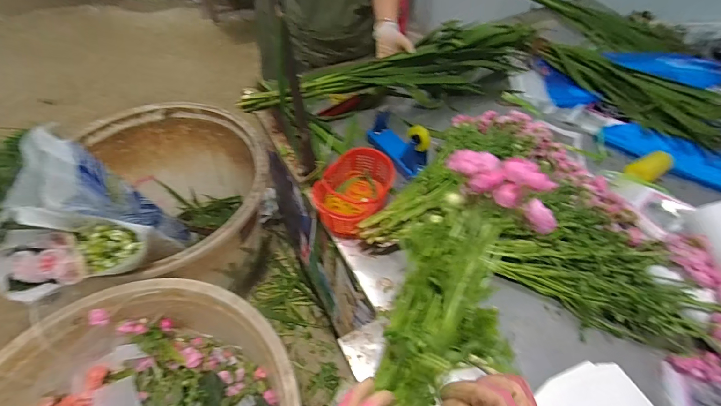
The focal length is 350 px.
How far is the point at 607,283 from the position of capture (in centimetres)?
69.7

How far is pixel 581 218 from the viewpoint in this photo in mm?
816

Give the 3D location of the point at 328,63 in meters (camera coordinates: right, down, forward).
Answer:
(-0.108, -0.469, 1.183)

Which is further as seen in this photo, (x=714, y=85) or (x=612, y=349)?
(x=714, y=85)

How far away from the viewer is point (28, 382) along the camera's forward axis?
84.4 cm

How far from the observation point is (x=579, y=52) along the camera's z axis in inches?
46.38

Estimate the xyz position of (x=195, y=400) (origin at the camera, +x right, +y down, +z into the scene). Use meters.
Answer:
(-0.461, 0.553, 0.985)

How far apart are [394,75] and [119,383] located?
1117mm

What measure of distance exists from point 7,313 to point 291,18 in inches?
63.36

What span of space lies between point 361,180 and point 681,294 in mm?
704

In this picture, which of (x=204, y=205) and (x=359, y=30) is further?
(x=204, y=205)

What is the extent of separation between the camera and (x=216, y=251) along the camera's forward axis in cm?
104.4

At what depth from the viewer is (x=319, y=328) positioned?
55.52 inches

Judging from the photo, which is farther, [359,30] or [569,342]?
[359,30]

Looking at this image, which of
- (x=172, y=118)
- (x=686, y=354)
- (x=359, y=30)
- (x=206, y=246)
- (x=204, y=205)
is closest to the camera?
(x=686, y=354)

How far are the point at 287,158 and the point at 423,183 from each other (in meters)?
0.366

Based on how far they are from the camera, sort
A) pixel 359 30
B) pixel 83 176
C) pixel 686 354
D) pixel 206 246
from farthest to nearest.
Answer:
pixel 359 30, pixel 206 246, pixel 83 176, pixel 686 354

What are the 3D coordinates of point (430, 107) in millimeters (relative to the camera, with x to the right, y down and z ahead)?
(213, -290, 1068)

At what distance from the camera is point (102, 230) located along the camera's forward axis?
89.1 cm

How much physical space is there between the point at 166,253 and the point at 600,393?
3.693ft

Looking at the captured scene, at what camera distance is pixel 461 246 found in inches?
13.74

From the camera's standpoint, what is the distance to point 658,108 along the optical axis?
1108mm

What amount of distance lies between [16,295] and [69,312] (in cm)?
11.4
